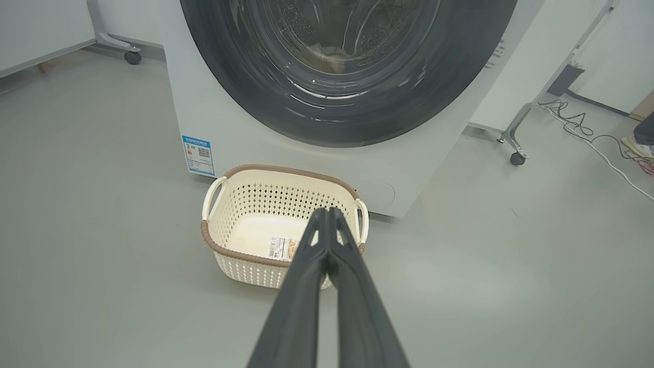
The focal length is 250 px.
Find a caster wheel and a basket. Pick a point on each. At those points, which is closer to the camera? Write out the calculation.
Caster wheel: at (133, 56), depth ≈ 104.9 cm
Basket: at (271, 196), depth ≈ 57.7 cm
Depths: 57.7 < 104.9
Closer: basket
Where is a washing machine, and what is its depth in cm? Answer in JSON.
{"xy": [330, 87], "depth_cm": 46.5}
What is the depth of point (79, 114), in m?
0.750
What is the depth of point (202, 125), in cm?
52.7
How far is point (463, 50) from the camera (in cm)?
36.0
